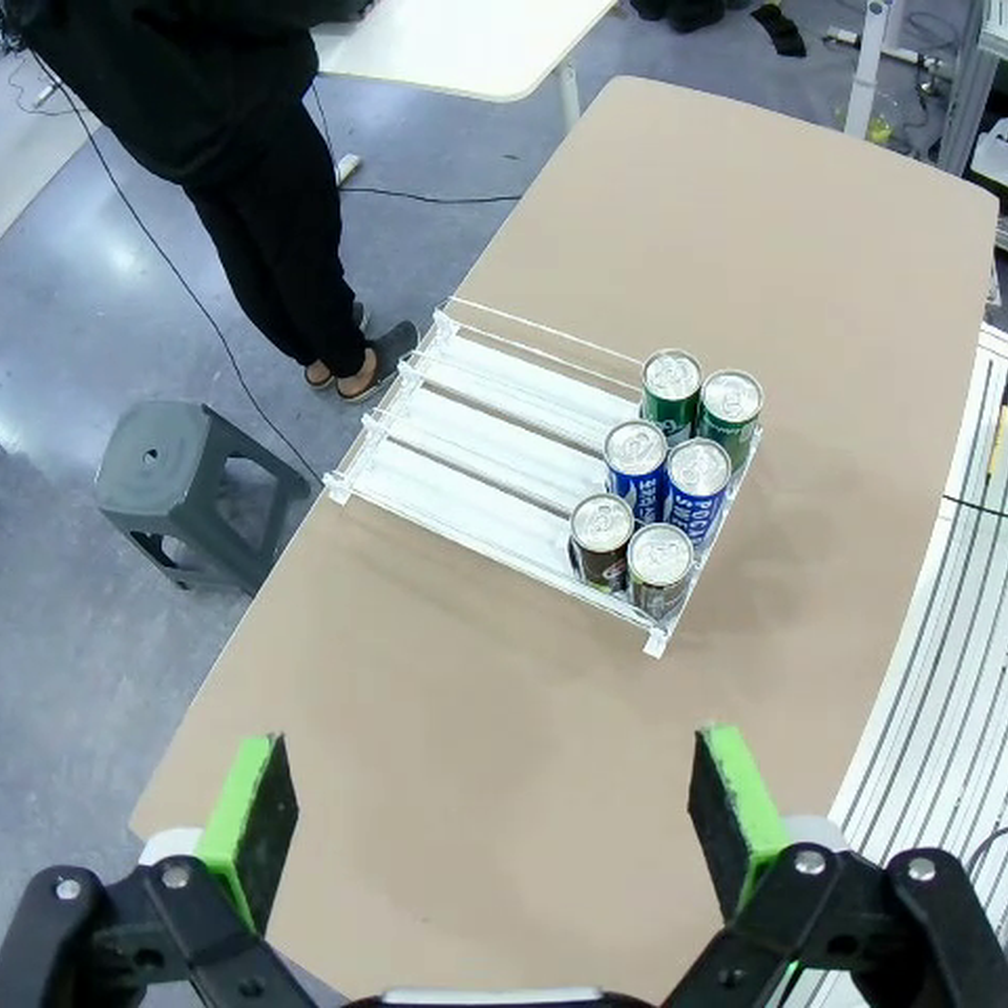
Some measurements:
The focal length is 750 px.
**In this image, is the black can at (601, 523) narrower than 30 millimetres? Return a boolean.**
False

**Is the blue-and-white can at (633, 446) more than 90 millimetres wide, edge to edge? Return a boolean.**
False

